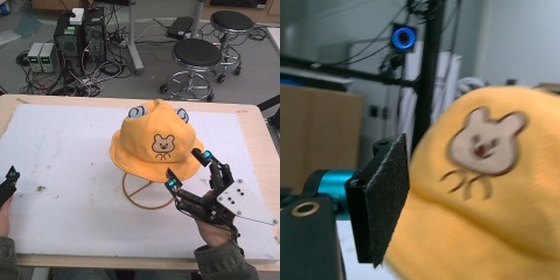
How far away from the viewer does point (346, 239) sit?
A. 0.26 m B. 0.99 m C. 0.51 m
C
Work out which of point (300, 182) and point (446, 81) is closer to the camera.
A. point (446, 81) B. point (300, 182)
B
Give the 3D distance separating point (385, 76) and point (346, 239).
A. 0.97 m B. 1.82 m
A
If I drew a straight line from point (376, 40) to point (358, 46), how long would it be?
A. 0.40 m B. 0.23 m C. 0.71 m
B
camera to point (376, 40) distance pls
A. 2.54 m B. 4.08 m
A
